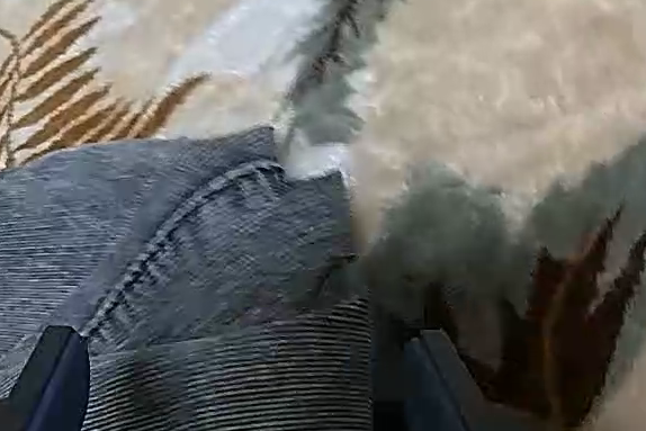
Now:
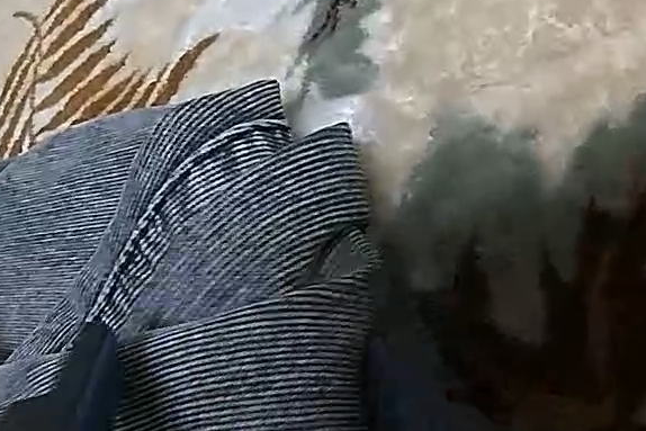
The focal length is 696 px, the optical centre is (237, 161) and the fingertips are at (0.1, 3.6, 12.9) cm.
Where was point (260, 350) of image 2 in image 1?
[274, 363]
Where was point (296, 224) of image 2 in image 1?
[303, 257]
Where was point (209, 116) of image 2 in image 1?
[216, 155]
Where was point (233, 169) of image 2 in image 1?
[242, 205]
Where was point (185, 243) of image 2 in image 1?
[196, 268]
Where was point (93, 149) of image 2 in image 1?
[91, 173]
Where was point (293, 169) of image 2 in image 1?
[299, 209]
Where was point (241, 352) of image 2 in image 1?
[257, 365]
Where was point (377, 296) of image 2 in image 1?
[374, 321]
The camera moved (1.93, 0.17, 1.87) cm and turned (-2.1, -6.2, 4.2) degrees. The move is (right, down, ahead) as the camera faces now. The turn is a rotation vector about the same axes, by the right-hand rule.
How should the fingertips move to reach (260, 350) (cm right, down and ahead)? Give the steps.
Match in image 1: (274, 363)
Lens distortion: small
Corrected for the turn = (274, 363) rotated by (2.1, 6.2, -4.2) degrees = (363, 332)
Disparity in x = 363 - 260 = 103 px
Pixels from centre = 363 - 237 = 126 px
Depth = (focal length · move right - pixels from centre · move ahead) / disparity = (696 · 1.93 - 126 · 1.87) / 103 = (1343.28 - 235.62) / 103 = 1107.66 / 103 = 10.8 cm
Right of the camera = (x - centre x) · depth / focal length = (260 - 237) · 10.8 / 696 = 0.4 cm
Down from the camera = (y - centre y) · depth / focal length = (350 - 161) · 10.8 / 696 = 2.9 cm
Offset = (right, down, depth) - fingertips = (0.4, 2.9, 10.8) - (0.1, 3.6, 12.9) = (0.3, -0.7, -2.1) cm
Between the fingers? maybe
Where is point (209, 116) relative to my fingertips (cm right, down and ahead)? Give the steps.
Match in image 1: (216, 155)
Lens distortion: small
Corrected for the turn = (216, 155) rotated by (2.1, 6.2, -4.2) degrees = (290, 128)
Disparity in x = 290 - 209 = 81 px
Pixels from centre = 290 - 237 = 53 px
Depth = (focal length · move right - pixels from centre · move ahead) / disparity = (696 · 1.93 - 53 · 1.87) / 81 = (1343.28 - 99.11) / 81 = 1244.17 / 81 = 15.4 cm
Right of the camera = (x - centre x) · depth / focal length = (209 - 237) · 15.4 / 696 = -0.6 cm
Down from the camera = (y - centre y) · depth / focal length = (116 - 161) · 15.4 / 696 = -1.0 cm
Offset = (right, down, depth) - fingertips = (-0.6, -1.0, 15.4) - (0.1, 3.6, 12.9) = (-0.7, -4.6, 2.5) cm
Between the fingers? no
